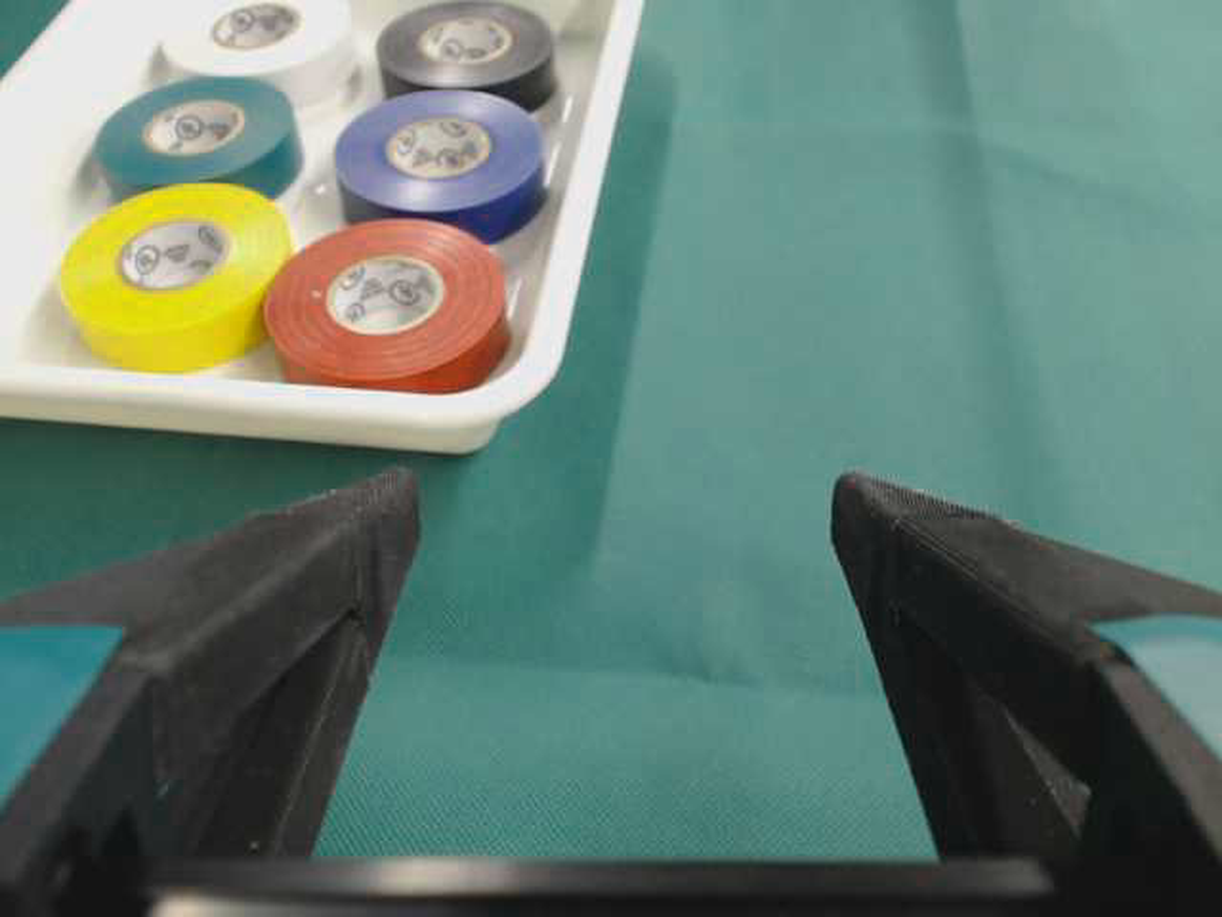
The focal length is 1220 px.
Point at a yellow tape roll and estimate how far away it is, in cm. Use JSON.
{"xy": [163, 281], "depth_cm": 39.0}
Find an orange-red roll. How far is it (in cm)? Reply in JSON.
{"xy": [392, 304], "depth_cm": 38.2}
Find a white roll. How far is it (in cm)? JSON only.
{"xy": [291, 46], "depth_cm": 48.6}
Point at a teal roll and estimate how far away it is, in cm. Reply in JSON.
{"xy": [188, 132], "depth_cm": 44.6}
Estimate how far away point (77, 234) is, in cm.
43.3
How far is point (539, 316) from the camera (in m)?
0.340
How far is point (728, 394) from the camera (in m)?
0.373
